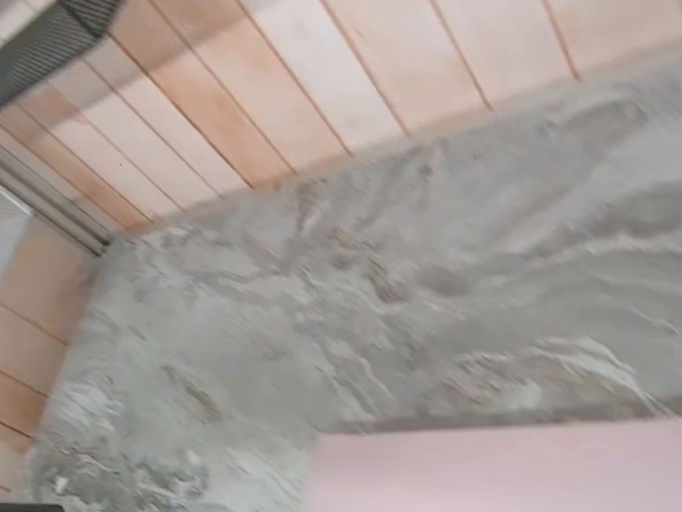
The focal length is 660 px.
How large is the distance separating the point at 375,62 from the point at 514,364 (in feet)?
0.914

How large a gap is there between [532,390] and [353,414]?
0.127 metres

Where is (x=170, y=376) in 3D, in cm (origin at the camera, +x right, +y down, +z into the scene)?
(-17.1, 11.2, 62.2)

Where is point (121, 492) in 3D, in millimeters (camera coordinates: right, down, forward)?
(-205, 205, 568)

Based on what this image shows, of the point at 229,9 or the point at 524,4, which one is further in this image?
the point at 229,9

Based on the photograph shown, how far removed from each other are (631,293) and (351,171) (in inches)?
11.23

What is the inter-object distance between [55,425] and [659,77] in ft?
2.116

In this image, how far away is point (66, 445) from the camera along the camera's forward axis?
0.666 m

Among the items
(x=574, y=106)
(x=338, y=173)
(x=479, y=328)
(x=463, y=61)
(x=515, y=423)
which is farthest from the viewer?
(x=338, y=173)

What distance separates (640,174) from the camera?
449 mm

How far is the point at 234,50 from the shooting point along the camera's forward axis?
603 mm

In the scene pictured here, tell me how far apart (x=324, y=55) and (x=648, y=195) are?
0.924 ft

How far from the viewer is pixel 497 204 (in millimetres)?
502

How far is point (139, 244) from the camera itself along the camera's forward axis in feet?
2.639

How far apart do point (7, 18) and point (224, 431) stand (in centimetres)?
42.6

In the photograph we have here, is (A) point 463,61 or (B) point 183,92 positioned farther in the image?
(B) point 183,92

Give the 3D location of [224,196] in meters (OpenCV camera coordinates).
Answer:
(-0.142, -0.063, 0.772)

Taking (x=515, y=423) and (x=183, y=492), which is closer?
(x=515, y=423)

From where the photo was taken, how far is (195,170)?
74.6cm

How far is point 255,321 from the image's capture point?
1.940 feet

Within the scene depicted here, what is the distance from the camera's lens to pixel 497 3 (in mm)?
522

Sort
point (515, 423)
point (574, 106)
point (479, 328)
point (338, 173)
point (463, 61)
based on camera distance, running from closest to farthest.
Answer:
1. point (515, 423)
2. point (479, 328)
3. point (574, 106)
4. point (463, 61)
5. point (338, 173)

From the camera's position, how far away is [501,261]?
47.1cm
